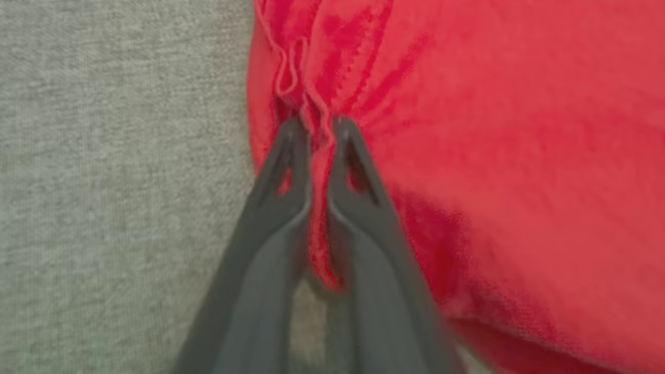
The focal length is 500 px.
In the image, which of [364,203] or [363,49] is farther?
[363,49]

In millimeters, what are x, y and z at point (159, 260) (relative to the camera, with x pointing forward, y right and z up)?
(91, -31, -13)

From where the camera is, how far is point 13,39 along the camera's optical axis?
0.333ft

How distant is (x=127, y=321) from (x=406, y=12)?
0.09m

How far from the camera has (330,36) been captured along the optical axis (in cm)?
10.6

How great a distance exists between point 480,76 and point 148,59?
0.241ft

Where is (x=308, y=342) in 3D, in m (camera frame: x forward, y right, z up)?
(0.090, -0.004, -0.026)

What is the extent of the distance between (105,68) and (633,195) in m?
0.11

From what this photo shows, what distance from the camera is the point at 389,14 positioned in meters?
0.11

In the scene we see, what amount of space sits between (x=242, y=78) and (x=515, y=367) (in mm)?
76

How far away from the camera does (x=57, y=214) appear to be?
0.298ft

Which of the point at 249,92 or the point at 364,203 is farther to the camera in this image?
the point at 249,92

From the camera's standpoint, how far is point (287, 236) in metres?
0.08

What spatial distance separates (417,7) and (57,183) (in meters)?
0.09

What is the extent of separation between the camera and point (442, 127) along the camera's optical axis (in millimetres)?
104

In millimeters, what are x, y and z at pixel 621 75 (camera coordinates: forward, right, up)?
(116, 67, 26)

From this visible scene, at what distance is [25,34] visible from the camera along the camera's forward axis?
103 millimetres

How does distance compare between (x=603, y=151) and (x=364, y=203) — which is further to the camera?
(x=603, y=151)

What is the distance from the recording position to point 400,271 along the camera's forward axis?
7.3cm

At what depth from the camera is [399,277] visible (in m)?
0.07

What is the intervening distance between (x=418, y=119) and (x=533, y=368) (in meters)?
0.05
